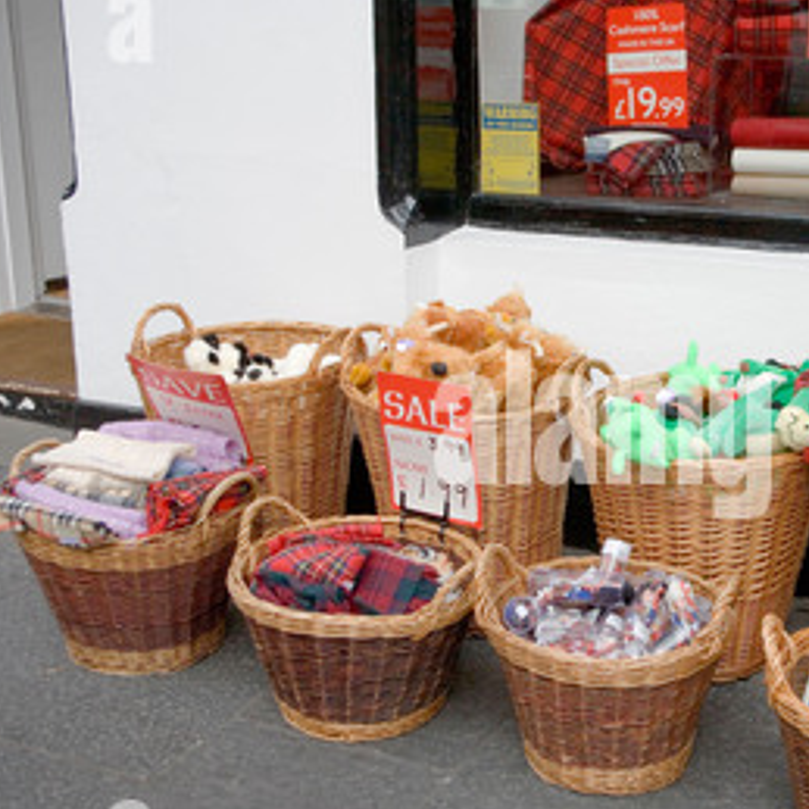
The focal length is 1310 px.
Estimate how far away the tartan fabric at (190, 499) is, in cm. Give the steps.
Opposite edges: (144, 509), (265, 480)
True size: about 30.0 cm
Size in the image = sqrt((265 - 144)^2 + (509 - 480)^2) = 124 px
Depth = focal length * true size / size in the image = 1310 * 30.0 / 124 = 316.9 cm
